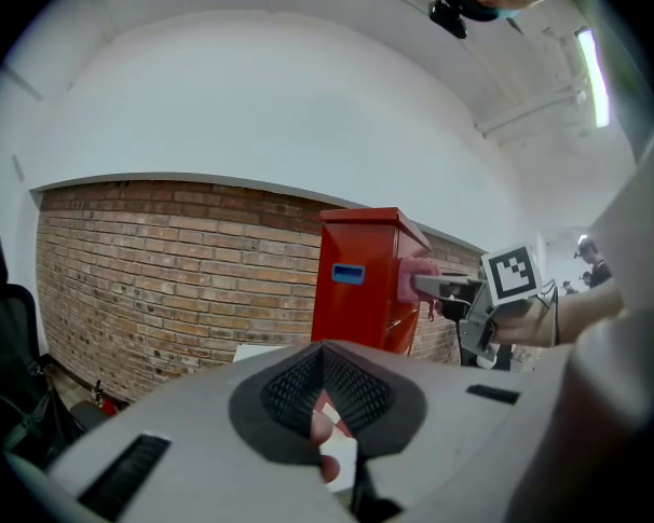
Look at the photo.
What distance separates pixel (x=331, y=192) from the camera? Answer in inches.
around 24.3 inches
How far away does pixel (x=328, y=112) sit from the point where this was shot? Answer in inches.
around 23.4 inches
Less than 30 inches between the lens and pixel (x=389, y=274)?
yes
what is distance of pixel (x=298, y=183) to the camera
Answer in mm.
around 574 millimetres
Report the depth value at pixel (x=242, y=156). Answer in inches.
around 19.7 inches
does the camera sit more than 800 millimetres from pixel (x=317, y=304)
no
